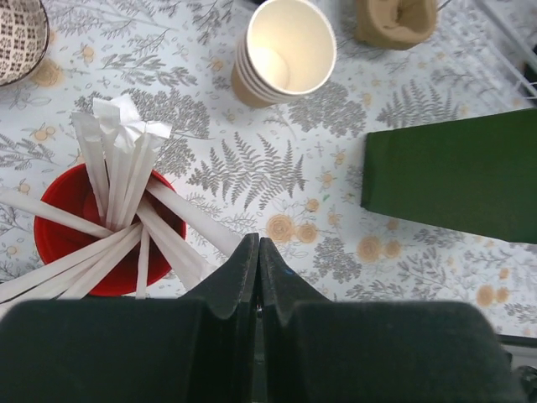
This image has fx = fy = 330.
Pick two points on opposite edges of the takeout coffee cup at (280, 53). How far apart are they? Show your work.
Actual size ≈ 9.5 cm
Edges: (236, 53), (336, 53)
Size in pixels = 336 - 236 = 100 px
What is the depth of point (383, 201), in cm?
42.9
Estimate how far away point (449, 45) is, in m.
0.509
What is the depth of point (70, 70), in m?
0.360
